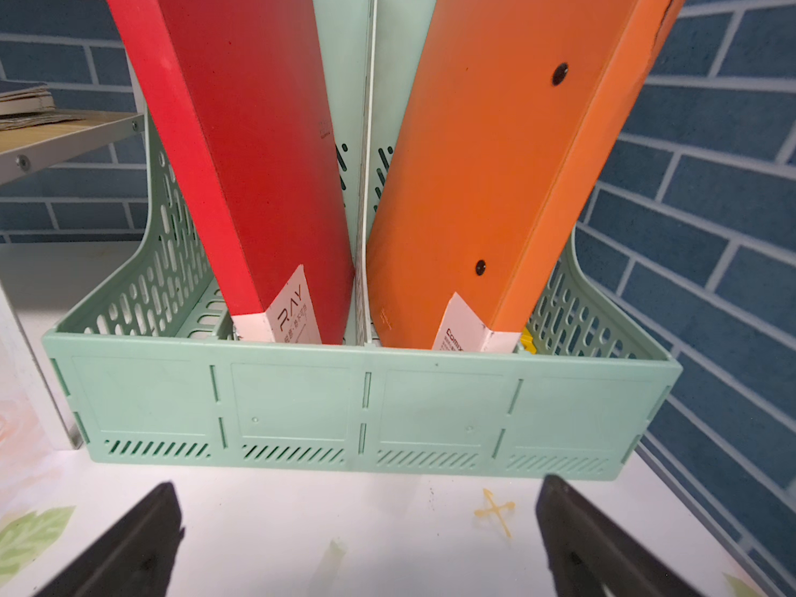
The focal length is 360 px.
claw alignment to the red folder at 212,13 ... 0.065 m left and 0.118 m up.
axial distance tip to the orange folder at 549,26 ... 0.143 m.
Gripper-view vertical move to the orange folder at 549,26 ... Up.
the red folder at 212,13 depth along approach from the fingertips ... 0.139 m.
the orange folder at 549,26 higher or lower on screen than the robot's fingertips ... Higher.
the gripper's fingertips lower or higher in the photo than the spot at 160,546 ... Higher.
